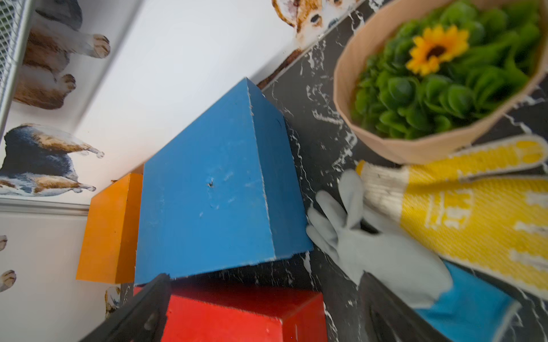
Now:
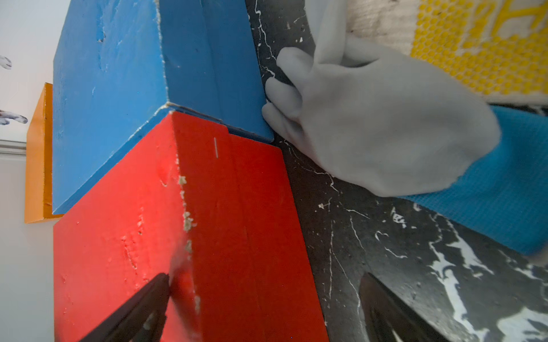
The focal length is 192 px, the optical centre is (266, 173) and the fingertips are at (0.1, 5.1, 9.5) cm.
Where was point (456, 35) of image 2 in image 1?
[423, 217]
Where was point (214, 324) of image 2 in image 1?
out of view
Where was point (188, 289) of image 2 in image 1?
out of view
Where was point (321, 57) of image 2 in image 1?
[351, 226]
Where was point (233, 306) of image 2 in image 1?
out of view
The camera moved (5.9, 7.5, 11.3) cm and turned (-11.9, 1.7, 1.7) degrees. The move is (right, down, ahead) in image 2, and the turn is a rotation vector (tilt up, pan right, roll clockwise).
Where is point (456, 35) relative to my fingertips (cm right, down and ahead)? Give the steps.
Same point in image 1: (423, 217)
Lens distortion: small, but non-square pixels can throw off triangulation
Depth ≈ 11.6 cm
Right of the camera ≈ 11.5 cm
Down from the camera ≈ -7.8 cm
Offset = (right, down, depth) - fingertips = (11.5, -7.8, 11.6) - (0.1, 5.1, 9.5) = (11.4, -12.9, 2.1) cm
Would the fingertips close on that exact spot? no
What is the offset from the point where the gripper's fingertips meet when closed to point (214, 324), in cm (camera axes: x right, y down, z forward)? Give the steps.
Same point in image 1: out of view, so can't triangulate
Depth ≈ 8.7 cm
Right of the camera ≈ -2.3 cm
Down from the camera ≈ 6.4 cm
Offset = (right, down, depth) - fingertips = (-2.3, 6.4, 8.7) - (0.1, 5.1, 9.5) = (-2.4, 1.3, -0.8) cm
Would the fingertips close on that exact spot? maybe
